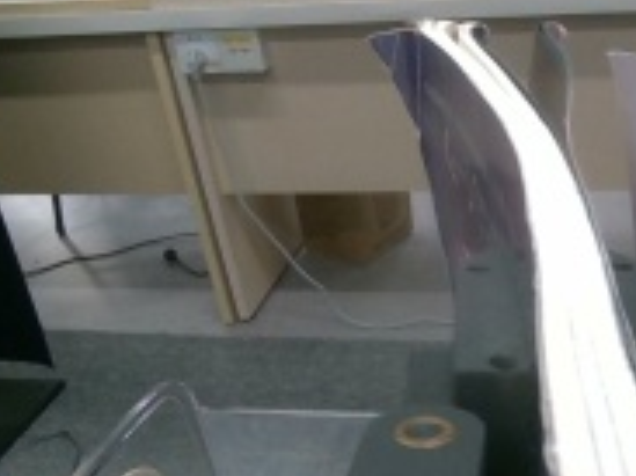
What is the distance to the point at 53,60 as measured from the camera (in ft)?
5.324

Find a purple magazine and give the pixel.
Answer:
[530,272]

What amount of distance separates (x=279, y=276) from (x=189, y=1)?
2.301 ft

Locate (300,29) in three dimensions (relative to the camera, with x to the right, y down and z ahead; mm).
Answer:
(-25, -380, 1424)

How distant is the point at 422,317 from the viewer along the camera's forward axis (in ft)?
5.540

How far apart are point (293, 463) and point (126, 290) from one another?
1.806 m

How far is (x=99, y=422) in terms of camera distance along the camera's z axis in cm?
157.2

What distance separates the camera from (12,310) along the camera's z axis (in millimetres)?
1524

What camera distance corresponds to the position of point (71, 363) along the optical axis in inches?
70.30

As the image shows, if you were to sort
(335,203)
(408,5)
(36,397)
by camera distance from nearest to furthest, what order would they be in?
(408,5) < (36,397) < (335,203)

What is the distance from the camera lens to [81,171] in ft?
5.758

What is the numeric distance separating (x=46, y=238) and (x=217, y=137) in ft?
3.227

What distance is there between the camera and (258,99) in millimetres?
1528

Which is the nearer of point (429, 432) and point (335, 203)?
point (429, 432)

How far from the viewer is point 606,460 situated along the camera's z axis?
59 millimetres

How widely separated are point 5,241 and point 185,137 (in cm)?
37.8

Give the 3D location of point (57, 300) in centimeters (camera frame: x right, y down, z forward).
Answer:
(-63.5, 16.0, 206.3)

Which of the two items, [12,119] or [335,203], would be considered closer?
[12,119]
